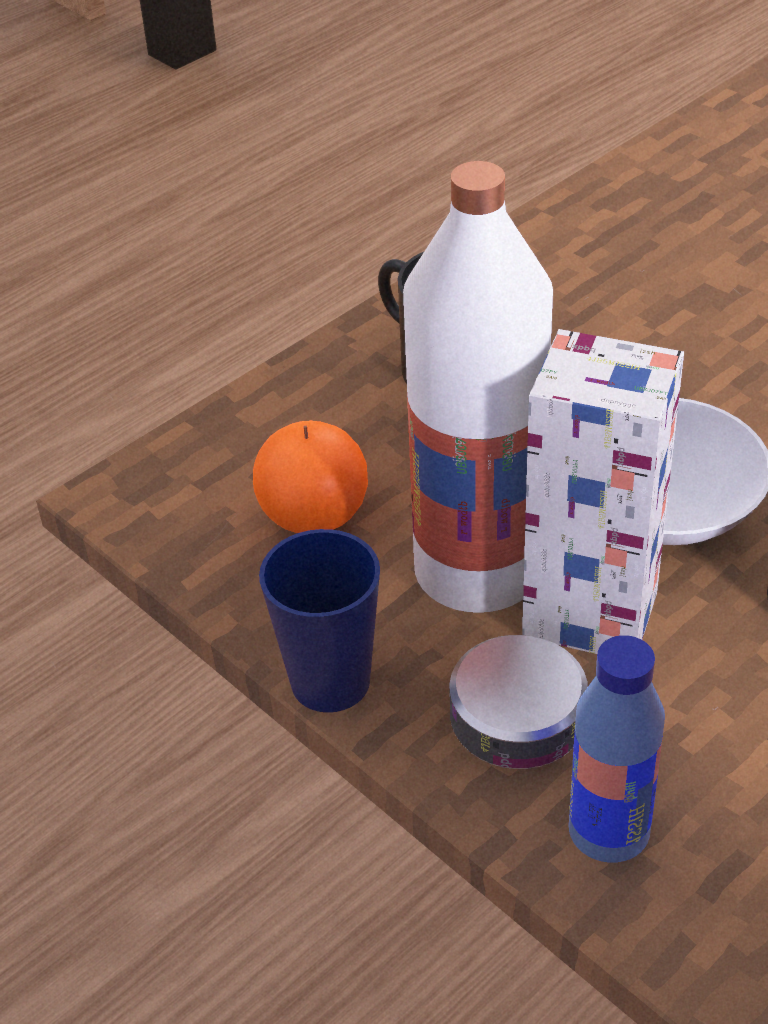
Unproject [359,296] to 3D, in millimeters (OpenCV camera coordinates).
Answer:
(-39, -344, 2558)

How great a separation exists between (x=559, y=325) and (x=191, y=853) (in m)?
0.830

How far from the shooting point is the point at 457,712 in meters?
0.975

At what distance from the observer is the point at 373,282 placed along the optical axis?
8.478 feet

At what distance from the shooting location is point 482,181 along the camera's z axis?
2.902 ft

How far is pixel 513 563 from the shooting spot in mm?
1049

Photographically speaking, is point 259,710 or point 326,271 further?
point 326,271

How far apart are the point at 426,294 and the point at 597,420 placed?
0.399 feet

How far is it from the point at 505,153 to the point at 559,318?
1.619 meters

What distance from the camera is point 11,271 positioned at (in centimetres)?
264.8

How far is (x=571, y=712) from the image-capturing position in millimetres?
966

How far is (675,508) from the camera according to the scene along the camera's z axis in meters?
1.132

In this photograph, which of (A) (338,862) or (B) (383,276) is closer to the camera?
(B) (383,276)

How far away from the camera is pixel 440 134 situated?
114.18 inches

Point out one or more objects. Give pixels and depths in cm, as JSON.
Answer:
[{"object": "can", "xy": [516, 701], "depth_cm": 97.3}, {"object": "bottle", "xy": [616, 753], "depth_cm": 85.8}]

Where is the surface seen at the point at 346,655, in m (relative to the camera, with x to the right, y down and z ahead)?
(-0.023, 0.087, 0.975)

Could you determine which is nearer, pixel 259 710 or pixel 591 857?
pixel 591 857

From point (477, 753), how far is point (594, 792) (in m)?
0.109
